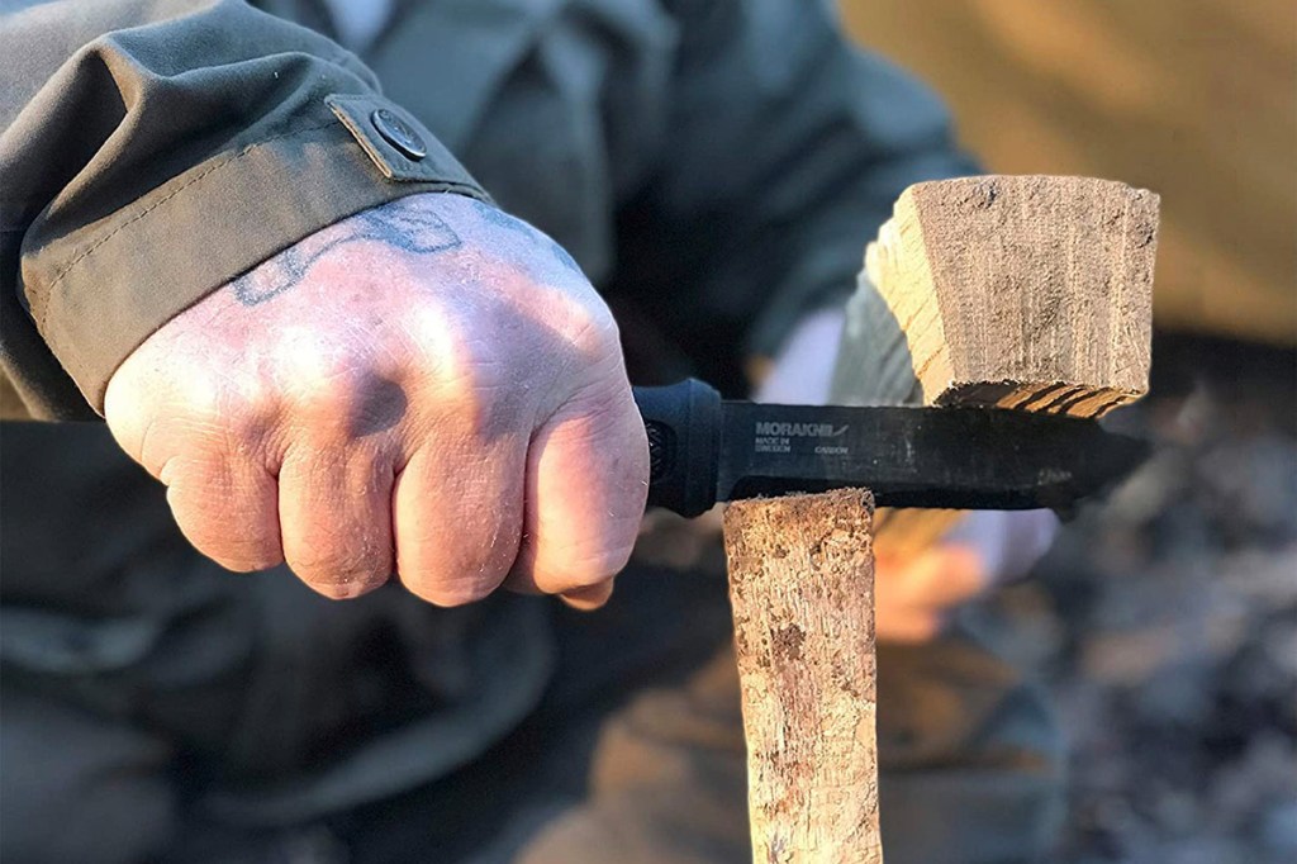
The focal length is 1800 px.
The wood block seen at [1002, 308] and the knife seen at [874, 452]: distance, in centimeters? 5.0cm
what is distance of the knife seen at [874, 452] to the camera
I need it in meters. 0.454m
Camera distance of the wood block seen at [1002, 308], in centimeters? 43.1cm
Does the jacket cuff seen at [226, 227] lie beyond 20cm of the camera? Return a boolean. true
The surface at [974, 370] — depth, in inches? 16.9in
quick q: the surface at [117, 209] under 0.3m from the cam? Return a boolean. false
